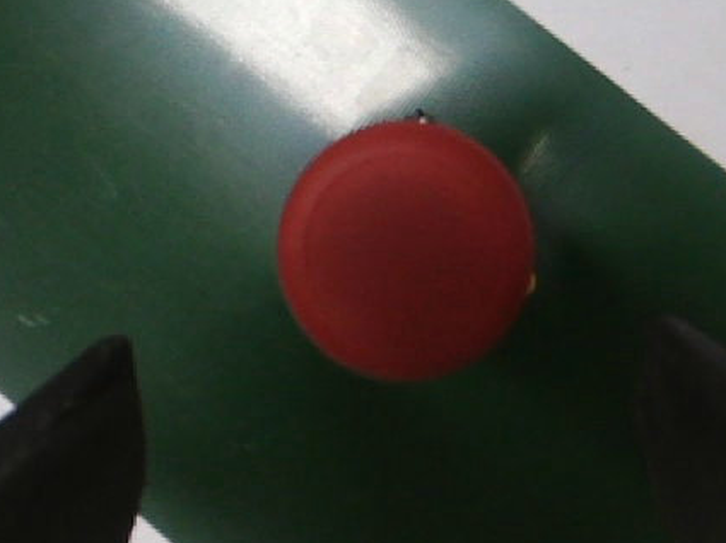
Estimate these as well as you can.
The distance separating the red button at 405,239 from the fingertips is 0.029 m.
